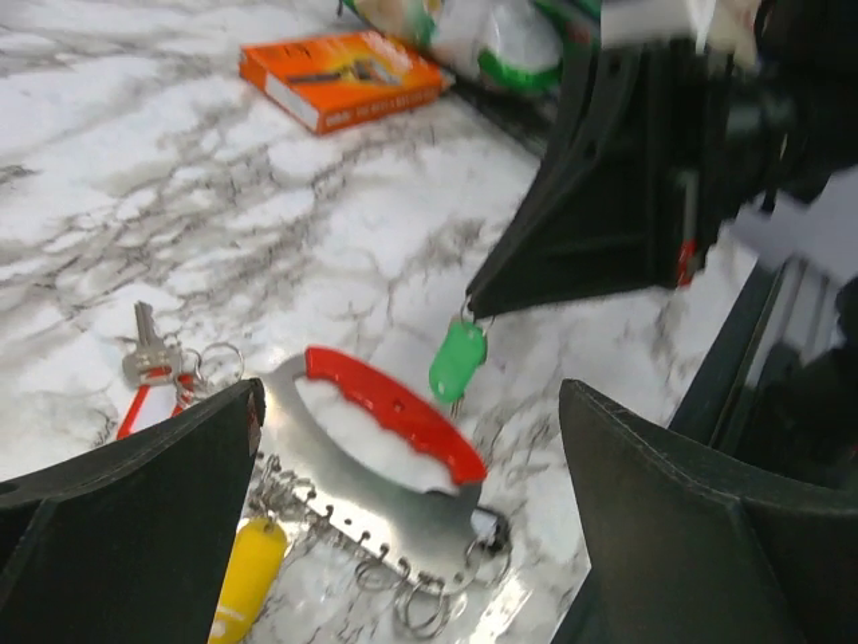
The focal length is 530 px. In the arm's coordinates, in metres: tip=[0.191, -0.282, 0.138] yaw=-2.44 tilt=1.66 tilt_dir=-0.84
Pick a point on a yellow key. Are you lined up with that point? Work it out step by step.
Yellow key: at (248, 577)
Spot straight below the gripper: (316, 551)
Offset right in the picture ≈ -0.026 m
Offset up in the picture ≈ -0.016 m
Picture right, in the arm's axes = (cos(yaw), sin(yaw)) = (cos(-2.44), sin(-2.44)) = (-0.764, -0.645)
Picture up, in the arm's axes = (-sin(yaw), cos(yaw)) = (0.645, -0.764)
Move = offset right × picture right + offset up × picture up = -0.026 × (-0.764, -0.645) + (-0.016) × (0.645, -0.764) = (0.010, 0.029) m
Target = tip + move = (0.191, -0.282) + (0.010, 0.029) = (0.201, -0.253) m
Length of the move = √(0.010² + 0.029²) = 0.031 m
Lined up (within 0.02 m)? 0.031 ≥ 0.02, so no
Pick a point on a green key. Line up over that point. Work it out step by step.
Green key: at (457, 362)
Spot straight below the gripper: (316, 551)
Offset right in the picture ≈ 0.042 m
Offset up in the picture ≈ 0.072 m
Picture right, in the arm's axes = (cos(yaw), sin(yaw)) = (cos(-2.44), sin(-2.44)) = (-0.764, -0.645)
Picture up, in the arm's axes = (-sin(yaw), cos(yaw)) = (0.645, -0.764)
Move = offset right × picture right + offset up × picture up = 0.042 × (-0.764, -0.645) + 0.072 × (0.645, -0.764) = (0.014, -0.082) m
Target = tip + move = (0.191, -0.282) + (0.014, -0.082) = (0.205, -0.364) m
Length of the move = √(0.014² + (-0.082)²) = 0.083 m
Lined up before the move (within 0.02 m)? 0.083 ≥ 0.02, so no
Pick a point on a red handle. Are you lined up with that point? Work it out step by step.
Red handle: at (394, 409)
Spot straight below the gripper: (316, 551)
Offset right in the picture ≈ 0.028 m
Offset up in the picture ≈ 0.076 m
Picture right, in the arm's axes = (cos(yaw), sin(yaw)) = (cos(-2.44), sin(-2.44)) = (-0.764, -0.645)
Picture up, in the arm's axes = (-sin(yaw), cos(yaw)) = (0.645, -0.764)
Move = offset right × picture right + offset up × picture up = 0.028 × (-0.764, -0.645) + 0.076 × (0.645, -0.764) = (0.028, -0.076) m
Target = tip + move = (0.191, -0.282) + (0.028, -0.076) = (0.219, -0.358) m
Length of the move = √(0.028² + (-0.076)²) = 0.081 m
Lined up (within 0.02 m)? 0.081 ≥ 0.02, so no
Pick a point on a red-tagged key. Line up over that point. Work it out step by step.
Red-tagged key: at (144, 383)
Spot straight below the gripper: (316, 551)
Offset right in the picture ≈ -0.093 m
Offset up in the picture ≈ 0.063 m
Picture right, in the arm's axes = (cos(yaw), sin(yaw)) = (cos(-2.44), sin(-2.44)) = (-0.764, -0.645)
Picture up, in the arm's axes = (-sin(yaw), cos(yaw)) = (0.645, -0.764)
Move = offset right × picture right + offset up × picture up = -0.093 × (-0.764, -0.645) + 0.063 × (0.645, -0.764) = (0.112, 0.012) m
Target = tip + move = (0.191, -0.282) + (0.112, 0.012) = (0.303, -0.270) m
Length of the move = √(0.112² + 0.012²) = 0.113 m
Lined up before the move (within 0.02 m)? 0.113 ≥ 0.02, so no
